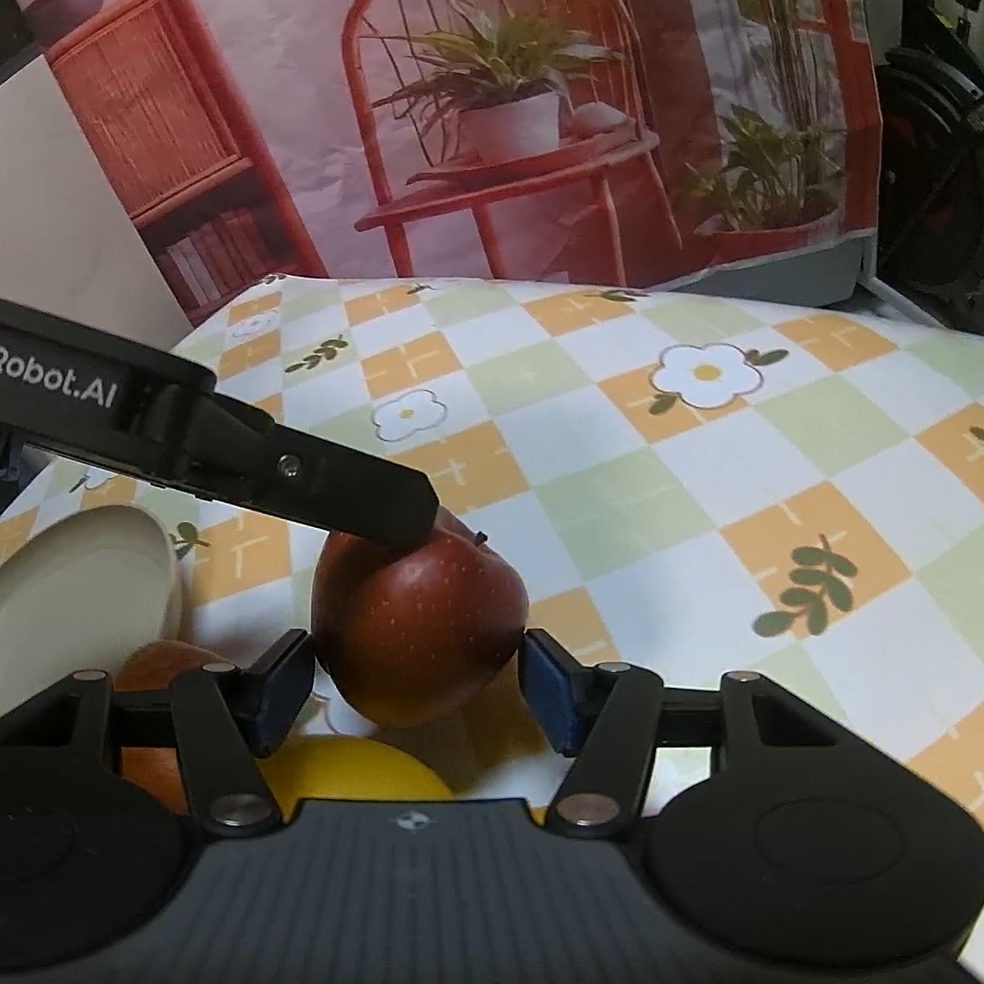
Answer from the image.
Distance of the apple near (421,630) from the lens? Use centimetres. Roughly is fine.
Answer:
Along the camera's viewing axis, the apple near (421,630) is 12 centimetres out.
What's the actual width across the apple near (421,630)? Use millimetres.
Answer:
A grasp on the apple near (421,630) requires a jaw opening of about 51 millimetres.
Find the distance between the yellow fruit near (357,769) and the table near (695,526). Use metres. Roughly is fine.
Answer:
The distance from the yellow fruit near (357,769) to the table near (695,526) is 0.15 metres.
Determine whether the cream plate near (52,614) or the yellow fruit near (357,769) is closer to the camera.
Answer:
Measured from the camera, the closer of the cream plate near (52,614) and the yellow fruit near (357,769) is the yellow fruit.
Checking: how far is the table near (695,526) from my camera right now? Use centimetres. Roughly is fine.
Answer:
Along the camera's viewing axis, the table near (695,526) is 20 centimetres out.
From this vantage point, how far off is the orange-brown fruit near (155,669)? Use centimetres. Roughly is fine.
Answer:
Measured from the camera, the orange-brown fruit near (155,669) is 16 centimetres away.
